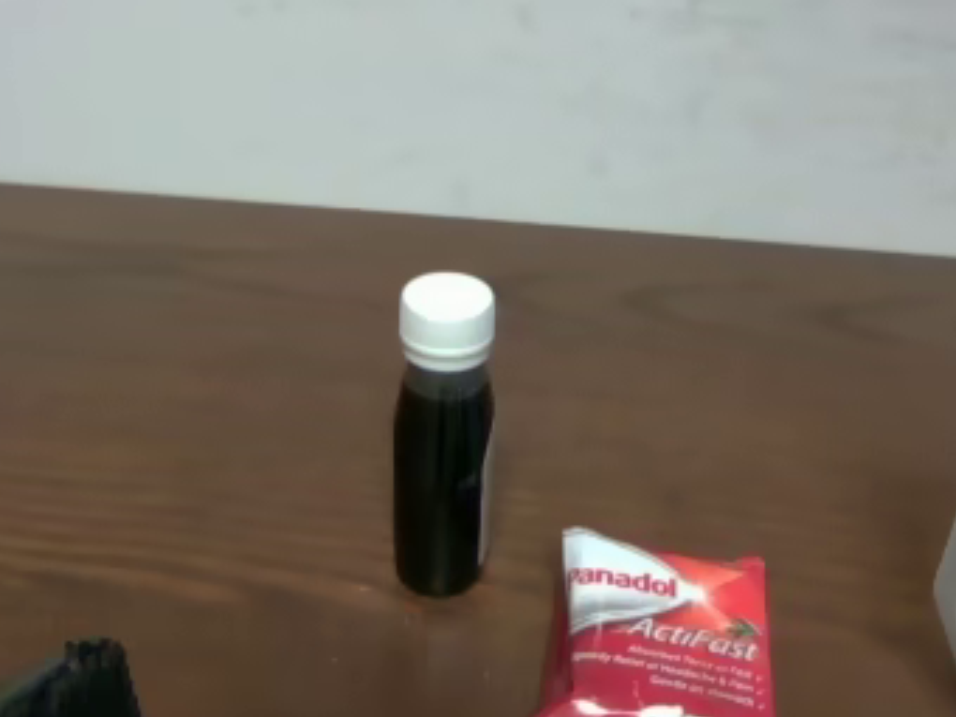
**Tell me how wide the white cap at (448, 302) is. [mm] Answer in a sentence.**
The white cap at (448, 302) has a width of 28 mm.

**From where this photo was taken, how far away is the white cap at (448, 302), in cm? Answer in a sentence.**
The white cap at (448, 302) appears at a camera distance of 28.0 cm.

